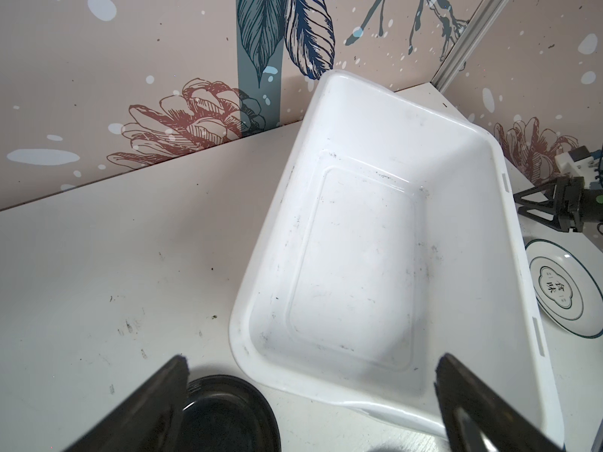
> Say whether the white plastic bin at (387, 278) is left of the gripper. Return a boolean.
false
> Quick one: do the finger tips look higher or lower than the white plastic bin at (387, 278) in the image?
lower
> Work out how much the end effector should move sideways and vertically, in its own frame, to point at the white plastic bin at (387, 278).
130 millimetres right and 181 millimetres down
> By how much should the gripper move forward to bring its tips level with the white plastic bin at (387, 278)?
274 millimetres
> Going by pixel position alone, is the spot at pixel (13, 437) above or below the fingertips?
below
